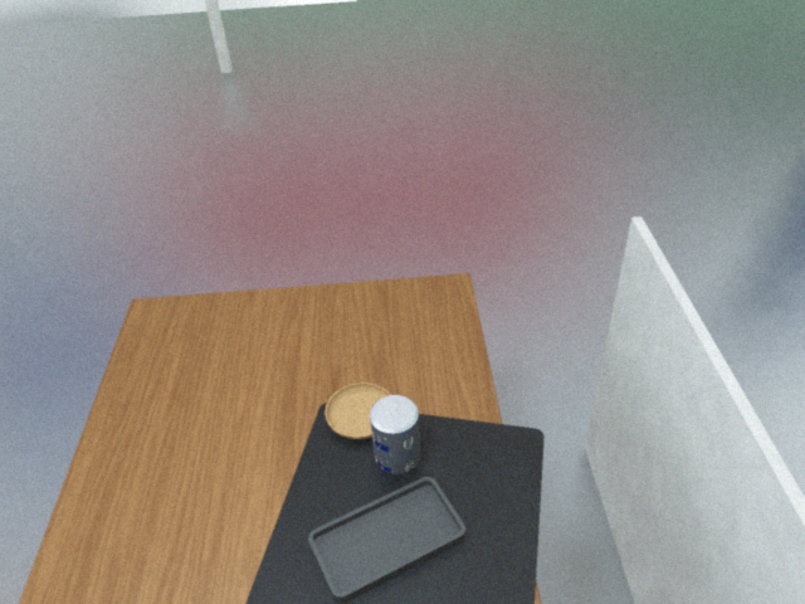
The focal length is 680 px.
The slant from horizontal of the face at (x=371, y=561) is 0 deg.
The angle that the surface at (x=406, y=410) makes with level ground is 1 deg.
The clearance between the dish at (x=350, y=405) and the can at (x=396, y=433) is 0.4 inches.
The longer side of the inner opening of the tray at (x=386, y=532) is 7.7 inches.
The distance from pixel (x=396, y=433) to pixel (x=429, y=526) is 5.6 inches.
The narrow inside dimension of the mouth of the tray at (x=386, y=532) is 3.9 inches.
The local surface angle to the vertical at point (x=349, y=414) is 90 deg.
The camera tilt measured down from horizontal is 41 deg.
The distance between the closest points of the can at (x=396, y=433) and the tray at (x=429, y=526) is 1.2 inches.
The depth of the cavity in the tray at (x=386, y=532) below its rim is 0.5 inches.
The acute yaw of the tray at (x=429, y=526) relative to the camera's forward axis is 65 deg.
